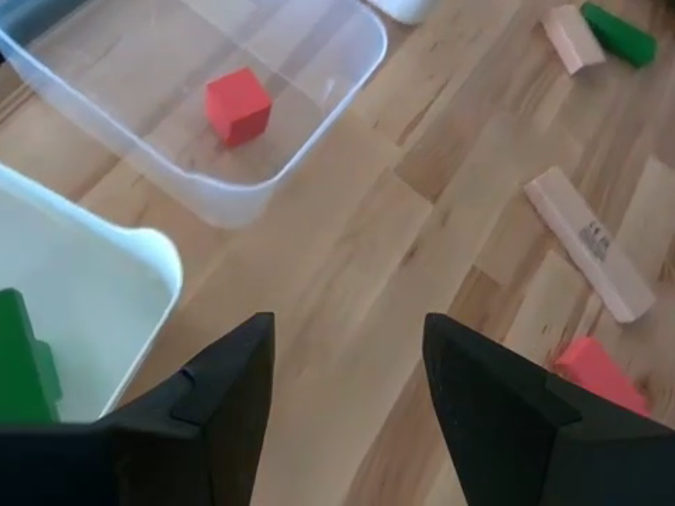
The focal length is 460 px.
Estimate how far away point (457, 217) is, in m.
0.325
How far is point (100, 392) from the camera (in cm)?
24.0
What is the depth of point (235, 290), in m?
0.274
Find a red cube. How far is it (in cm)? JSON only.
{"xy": [236, 104], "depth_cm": 27.4}
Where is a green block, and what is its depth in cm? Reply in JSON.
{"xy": [2, 359], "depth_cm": 19.9}
